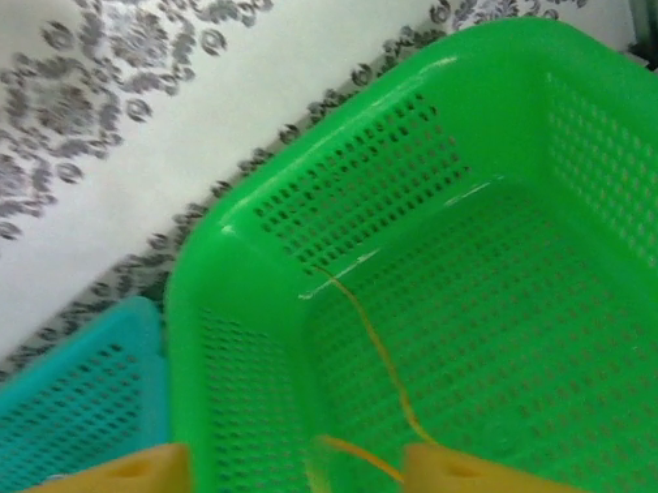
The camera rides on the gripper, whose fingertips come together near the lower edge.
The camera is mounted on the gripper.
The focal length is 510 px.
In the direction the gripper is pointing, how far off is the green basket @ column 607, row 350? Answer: 139 mm
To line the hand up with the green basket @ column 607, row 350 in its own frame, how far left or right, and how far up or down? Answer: Right by 153 mm / down by 68 mm
